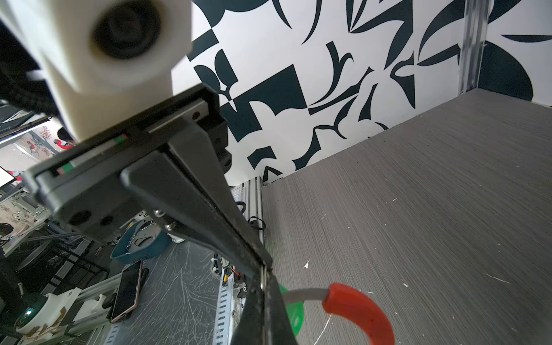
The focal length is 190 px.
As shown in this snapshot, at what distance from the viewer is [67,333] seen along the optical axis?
60.7 cm

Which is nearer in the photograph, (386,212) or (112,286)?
(386,212)

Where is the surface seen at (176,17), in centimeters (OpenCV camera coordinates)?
(-2.4, -4.1, 5.4)

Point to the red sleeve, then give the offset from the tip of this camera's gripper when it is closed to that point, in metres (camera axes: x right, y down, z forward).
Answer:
[358,311], offset (0.056, 0.023, 0.016)

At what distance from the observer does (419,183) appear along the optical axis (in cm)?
44.3

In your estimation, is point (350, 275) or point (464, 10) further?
point (464, 10)

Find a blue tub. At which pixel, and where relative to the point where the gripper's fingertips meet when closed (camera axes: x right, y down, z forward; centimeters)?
(134, 258), offset (-46.5, 23.4, 60.7)

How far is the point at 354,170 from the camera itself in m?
0.559

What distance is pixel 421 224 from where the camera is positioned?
382 millimetres

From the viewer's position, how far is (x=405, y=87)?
619 millimetres

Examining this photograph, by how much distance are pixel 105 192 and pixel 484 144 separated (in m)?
0.675

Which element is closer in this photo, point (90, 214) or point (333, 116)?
point (90, 214)

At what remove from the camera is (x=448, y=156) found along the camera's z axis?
1.499 feet

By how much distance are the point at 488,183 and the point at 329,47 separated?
468mm

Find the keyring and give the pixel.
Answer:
(308, 293)

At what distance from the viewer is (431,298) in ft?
0.992

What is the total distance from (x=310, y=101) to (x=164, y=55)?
2.055ft

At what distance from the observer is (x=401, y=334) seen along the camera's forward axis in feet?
0.952

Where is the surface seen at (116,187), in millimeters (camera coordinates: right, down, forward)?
(-69, 6, 91)

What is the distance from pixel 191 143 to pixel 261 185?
63.2cm
